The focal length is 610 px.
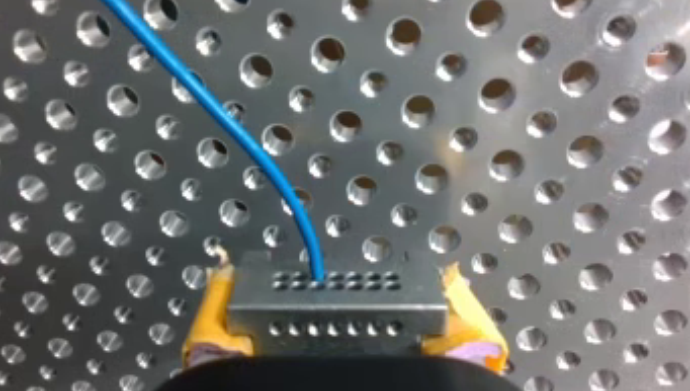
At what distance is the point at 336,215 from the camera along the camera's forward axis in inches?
7.12

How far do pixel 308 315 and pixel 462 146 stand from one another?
7.2 centimetres

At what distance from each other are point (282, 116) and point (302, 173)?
1.8cm

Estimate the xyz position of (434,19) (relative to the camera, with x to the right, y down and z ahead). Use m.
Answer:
(0.022, -0.044, 0.154)

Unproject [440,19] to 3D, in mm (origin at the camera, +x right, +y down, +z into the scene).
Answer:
(24, -44, 154)

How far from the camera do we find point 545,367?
0.198m

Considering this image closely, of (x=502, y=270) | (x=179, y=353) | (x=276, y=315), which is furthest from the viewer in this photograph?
(x=179, y=353)

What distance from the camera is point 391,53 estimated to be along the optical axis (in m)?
0.158

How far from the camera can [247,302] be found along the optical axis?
0.406 feet

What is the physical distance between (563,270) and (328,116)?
0.083 meters

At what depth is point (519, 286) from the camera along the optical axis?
0.616 ft

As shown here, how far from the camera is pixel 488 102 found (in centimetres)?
16.5

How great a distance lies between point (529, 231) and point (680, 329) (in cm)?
5.7

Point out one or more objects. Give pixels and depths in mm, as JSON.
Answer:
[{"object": "grey connector", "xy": [340, 294], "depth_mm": 125}]

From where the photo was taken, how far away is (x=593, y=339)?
19.3 cm

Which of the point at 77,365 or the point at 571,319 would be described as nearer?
the point at 571,319

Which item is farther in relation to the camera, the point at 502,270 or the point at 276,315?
the point at 502,270

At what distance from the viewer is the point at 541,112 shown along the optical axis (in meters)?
0.163
